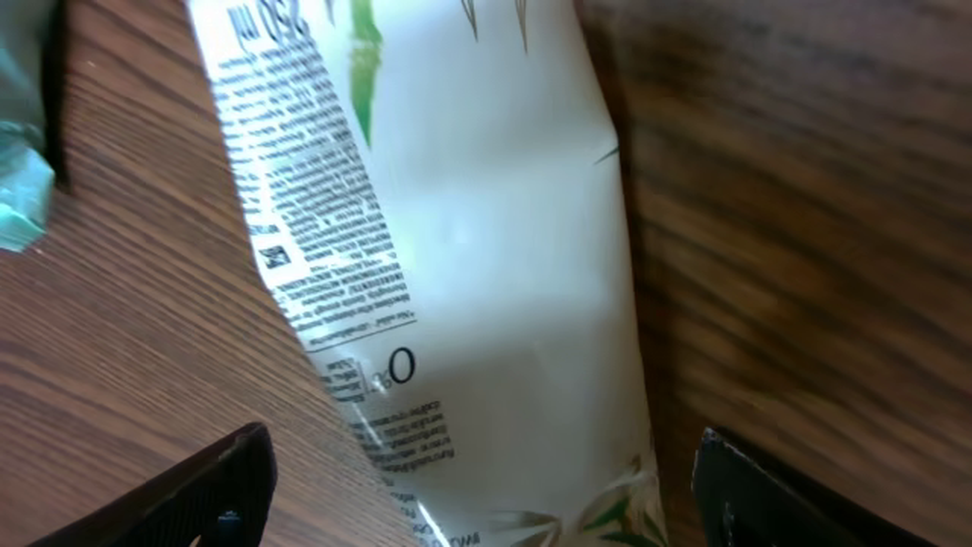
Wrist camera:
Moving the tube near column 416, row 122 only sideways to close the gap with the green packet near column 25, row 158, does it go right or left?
left
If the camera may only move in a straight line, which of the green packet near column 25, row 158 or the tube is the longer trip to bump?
the green packet
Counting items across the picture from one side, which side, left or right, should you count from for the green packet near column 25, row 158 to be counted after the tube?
right
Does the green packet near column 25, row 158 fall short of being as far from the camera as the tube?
no
